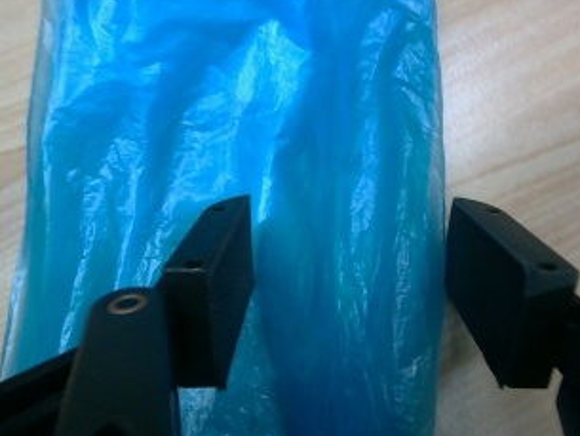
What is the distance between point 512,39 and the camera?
125 mm

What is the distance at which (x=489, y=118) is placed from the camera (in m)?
0.119

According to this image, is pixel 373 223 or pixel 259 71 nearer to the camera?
pixel 373 223

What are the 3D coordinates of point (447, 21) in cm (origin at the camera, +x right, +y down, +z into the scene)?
(5.0, -6.2, 12.7)

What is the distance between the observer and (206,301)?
6.8cm

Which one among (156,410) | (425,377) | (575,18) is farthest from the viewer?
(575,18)

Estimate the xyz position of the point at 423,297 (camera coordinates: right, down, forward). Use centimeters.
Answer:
(2.7, 1.6, 8.3)

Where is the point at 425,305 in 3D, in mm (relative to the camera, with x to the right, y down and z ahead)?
(28, 18, 84)

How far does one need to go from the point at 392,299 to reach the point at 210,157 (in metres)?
0.055

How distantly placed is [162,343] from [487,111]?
0.109 m

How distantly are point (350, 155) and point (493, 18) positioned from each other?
0.080 m

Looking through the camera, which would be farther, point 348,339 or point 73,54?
point 73,54

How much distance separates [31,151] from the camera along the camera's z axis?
11.8 cm

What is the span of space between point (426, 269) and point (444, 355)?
0.032 meters

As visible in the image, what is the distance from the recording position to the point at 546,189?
0.113m

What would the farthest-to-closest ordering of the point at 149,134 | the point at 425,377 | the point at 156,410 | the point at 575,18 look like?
the point at 575,18
the point at 149,134
the point at 425,377
the point at 156,410

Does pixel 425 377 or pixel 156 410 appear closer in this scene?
pixel 156 410

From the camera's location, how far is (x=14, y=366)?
0.094 meters

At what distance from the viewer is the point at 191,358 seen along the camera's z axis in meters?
0.071

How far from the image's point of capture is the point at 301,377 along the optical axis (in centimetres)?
8.8

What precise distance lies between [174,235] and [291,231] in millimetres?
27

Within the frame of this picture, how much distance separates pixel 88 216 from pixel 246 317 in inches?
1.73

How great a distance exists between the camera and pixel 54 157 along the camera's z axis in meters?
0.102
